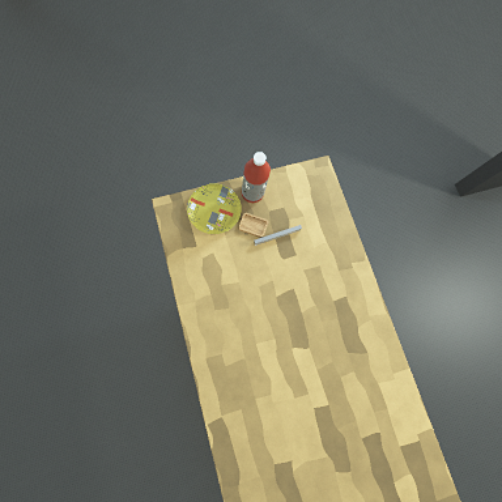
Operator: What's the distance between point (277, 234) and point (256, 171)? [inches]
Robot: 8.0
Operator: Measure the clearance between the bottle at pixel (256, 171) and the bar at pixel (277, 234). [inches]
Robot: 4.4
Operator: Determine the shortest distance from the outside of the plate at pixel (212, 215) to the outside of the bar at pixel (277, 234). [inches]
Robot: 2.8
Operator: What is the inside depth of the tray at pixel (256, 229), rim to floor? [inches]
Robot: 0.3
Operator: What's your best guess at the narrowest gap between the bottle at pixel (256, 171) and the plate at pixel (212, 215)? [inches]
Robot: 0.6
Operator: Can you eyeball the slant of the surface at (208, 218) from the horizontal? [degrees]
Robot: 0
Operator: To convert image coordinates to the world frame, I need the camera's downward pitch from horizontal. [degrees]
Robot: 74
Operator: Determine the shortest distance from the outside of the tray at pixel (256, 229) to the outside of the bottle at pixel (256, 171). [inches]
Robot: 1.5
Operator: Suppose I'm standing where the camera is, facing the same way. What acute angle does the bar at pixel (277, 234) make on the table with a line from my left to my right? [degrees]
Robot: 20
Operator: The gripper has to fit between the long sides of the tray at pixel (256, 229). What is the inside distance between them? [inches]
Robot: 1.7
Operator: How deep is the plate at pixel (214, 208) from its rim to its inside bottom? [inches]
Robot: 0.5
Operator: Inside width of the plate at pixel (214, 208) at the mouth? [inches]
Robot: 6.1
